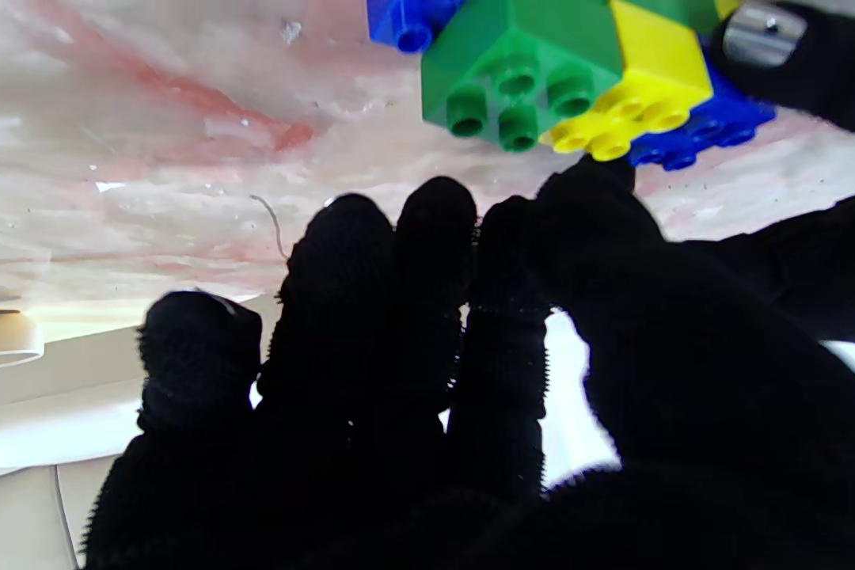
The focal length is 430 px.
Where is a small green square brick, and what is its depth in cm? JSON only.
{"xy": [522, 62], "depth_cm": 8.4}
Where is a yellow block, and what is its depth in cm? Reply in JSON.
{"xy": [646, 105], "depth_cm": 10.5}
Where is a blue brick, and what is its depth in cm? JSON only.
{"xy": [723, 123], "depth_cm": 11.9}
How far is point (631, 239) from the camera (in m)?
0.073
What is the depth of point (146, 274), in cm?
38.3
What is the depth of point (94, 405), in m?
0.451
